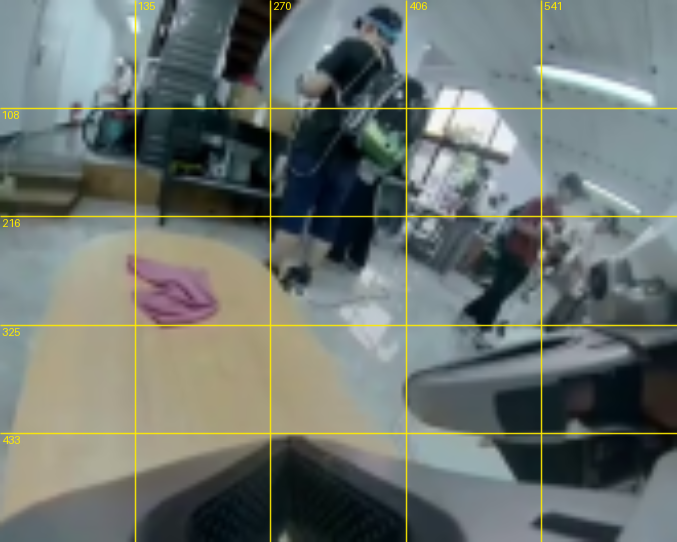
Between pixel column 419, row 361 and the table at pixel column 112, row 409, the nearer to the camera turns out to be the table at pixel column 112, row 409.
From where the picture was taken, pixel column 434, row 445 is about 1.1 m away.
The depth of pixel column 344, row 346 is 1.4 m.
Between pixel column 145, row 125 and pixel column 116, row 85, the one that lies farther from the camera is pixel column 116, row 85.
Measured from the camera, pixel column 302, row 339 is 0.5 m away.
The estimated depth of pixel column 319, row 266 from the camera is 2.2 m.
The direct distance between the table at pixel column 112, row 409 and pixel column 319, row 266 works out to 2.0 m.
